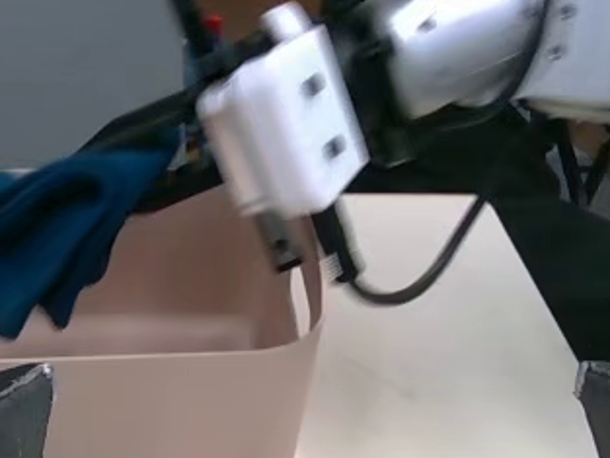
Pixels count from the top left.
Going by depth from the camera, is point (472,367) the nearer one relative to point (531,32)? Reply YES or NO.
Answer: NO.
does point (285,63) exceed 50 centimetres in distance from the camera
Reply YES or NO.
Answer: NO.
If I'm looking through this camera, how far away is point (439,390) (centimeters)?
Answer: 40.1 centimetres.
Please report the distance between the lens and point (320,43). Report lengths in centimeters.
Answer: 23.5 centimetres.
Need depth of point (326,106) from the camera. Report lengths in centimeters.
Answer: 23.4 centimetres.
Could you work out the distance between point (285,63) and point (472,367) (centimeters)?
Answer: 25.3 centimetres.
How far from the camera would you say point (501,71) is (centimeters)?
Answer: 28.8 centimetres.
How far is point (501,71) located from point (439,390) (centimeters)?
Answer: 18.1 centimetres.
